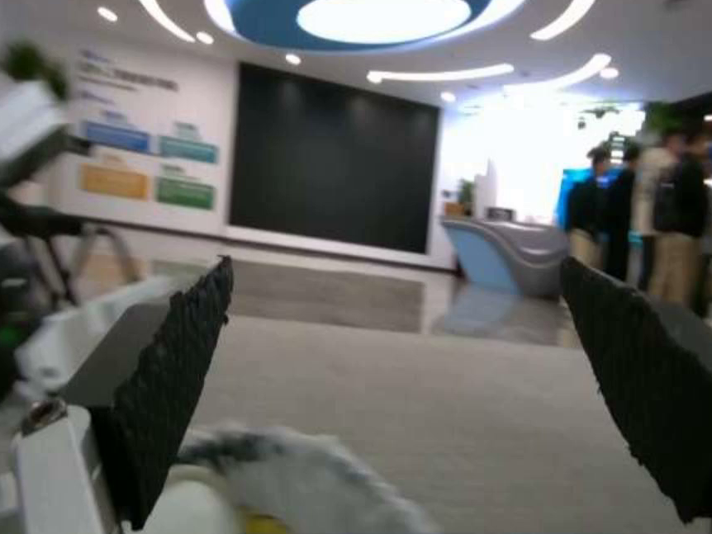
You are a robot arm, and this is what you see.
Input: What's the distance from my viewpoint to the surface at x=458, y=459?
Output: approx. 124.4 centimeters
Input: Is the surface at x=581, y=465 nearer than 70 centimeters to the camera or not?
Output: no
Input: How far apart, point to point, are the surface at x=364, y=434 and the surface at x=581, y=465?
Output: approx. 72.6 centimeters
